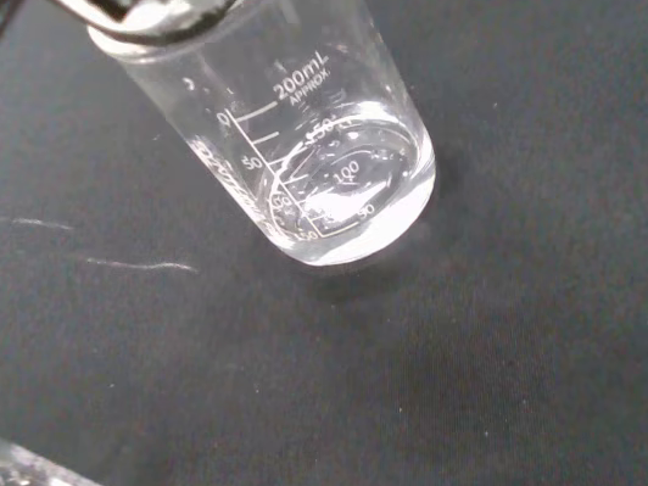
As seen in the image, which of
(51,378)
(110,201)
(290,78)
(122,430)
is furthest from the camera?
(110,201)

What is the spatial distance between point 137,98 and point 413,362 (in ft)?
0.710

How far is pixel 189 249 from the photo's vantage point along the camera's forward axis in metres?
0.284

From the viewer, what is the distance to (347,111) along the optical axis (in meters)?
0.213

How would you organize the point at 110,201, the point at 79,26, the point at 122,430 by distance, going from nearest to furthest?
the point at 122,430, the point at 110,201, the point at 79,26

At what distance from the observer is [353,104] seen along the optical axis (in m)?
0.213

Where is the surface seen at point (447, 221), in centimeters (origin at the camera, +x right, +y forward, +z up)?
(3.9, 23.8, 0.7)

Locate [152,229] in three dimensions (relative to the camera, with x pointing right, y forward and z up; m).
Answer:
(-0.069, 0.300, 0.005)

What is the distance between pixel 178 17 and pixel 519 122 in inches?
4.89

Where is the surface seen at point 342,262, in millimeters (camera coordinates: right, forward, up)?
(6, 246, -6)

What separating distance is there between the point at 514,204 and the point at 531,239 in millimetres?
15

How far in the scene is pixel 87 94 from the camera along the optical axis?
0.386 metres

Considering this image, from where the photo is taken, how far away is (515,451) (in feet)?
0.612

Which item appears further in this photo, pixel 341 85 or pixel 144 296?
pixel 144 296

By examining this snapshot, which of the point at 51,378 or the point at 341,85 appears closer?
the point at 341,85

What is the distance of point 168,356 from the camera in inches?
10.11

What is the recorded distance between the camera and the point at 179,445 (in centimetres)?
23.3

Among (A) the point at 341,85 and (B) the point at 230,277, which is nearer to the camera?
(A) the point at 341,85

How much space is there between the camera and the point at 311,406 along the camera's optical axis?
0.220 meters

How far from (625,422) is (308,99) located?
0.115m

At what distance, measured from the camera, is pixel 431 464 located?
0.194 meters

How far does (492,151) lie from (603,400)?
0.307 ft

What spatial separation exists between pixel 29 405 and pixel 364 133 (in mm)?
160
